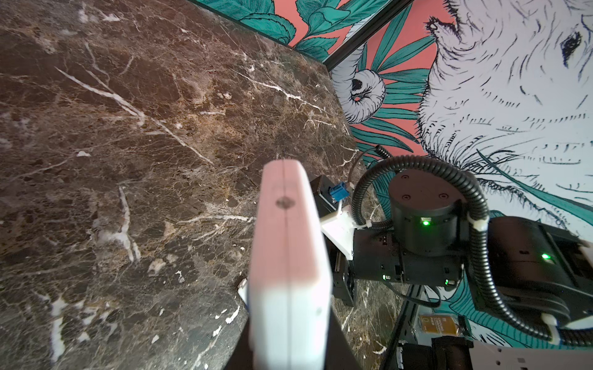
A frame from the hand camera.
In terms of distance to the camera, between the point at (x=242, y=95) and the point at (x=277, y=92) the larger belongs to the point at (x=277, y=92).
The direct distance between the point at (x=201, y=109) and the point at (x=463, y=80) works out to 65 cm.
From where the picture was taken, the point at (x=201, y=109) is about 31 cm away.
